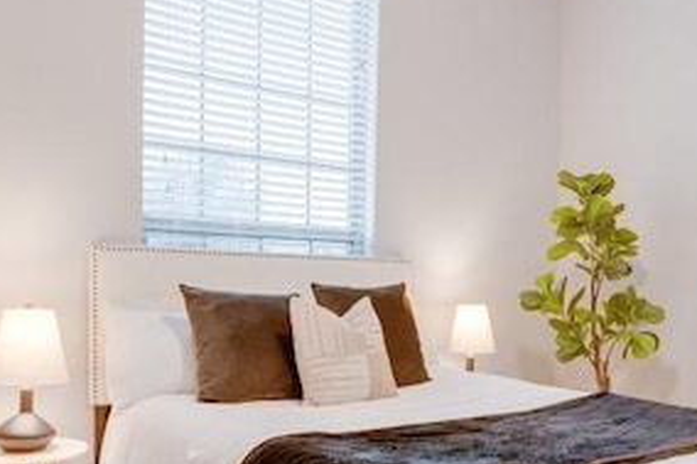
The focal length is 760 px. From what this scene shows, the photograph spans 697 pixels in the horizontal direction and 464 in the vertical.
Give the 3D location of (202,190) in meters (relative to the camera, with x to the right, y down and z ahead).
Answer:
(-0.61, -0.17, 3.31)

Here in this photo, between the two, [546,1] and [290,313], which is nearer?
[290,313]

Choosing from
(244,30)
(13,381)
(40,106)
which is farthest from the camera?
(244,30)

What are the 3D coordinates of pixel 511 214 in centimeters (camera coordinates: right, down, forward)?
(96, -9, 434)

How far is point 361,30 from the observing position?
12.5ft

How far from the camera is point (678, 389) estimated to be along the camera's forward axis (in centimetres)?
380

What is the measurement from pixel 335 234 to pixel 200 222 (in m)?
0.68

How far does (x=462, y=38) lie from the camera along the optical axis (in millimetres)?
4160

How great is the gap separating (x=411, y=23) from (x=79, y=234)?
1.98 meters

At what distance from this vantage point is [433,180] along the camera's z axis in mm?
3988

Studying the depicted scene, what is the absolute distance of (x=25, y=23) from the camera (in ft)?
9.45

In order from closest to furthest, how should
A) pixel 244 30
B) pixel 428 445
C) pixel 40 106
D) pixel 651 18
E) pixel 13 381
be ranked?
pixel 428 445, pixel 13 381, pixel 40 106, pixel 244 30, pixel 651 18

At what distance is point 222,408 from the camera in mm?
2464

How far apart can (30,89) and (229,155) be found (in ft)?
2.68

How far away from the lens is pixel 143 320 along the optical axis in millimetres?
2797

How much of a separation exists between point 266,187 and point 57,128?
902 mm

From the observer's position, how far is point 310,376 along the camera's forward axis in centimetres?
258

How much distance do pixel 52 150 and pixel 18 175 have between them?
0.15 m

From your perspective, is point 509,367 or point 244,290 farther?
point 509,367

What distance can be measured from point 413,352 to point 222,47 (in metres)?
1.54

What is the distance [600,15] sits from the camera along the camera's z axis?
4.41 m

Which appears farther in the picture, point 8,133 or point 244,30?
point 244,30

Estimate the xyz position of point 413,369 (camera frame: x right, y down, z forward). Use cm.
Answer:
(27, 55, 298)
